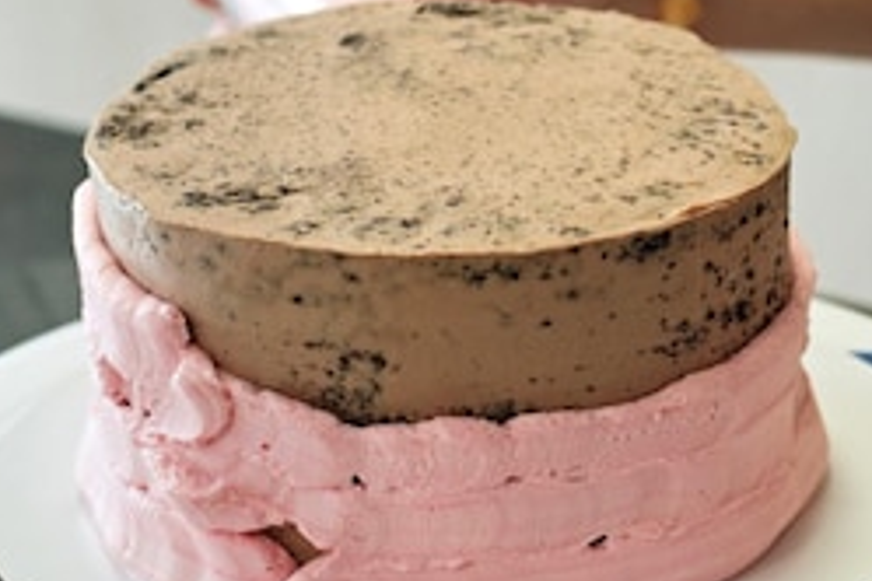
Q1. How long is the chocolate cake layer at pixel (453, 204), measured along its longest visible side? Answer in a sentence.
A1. It's about 0.5 feet long.

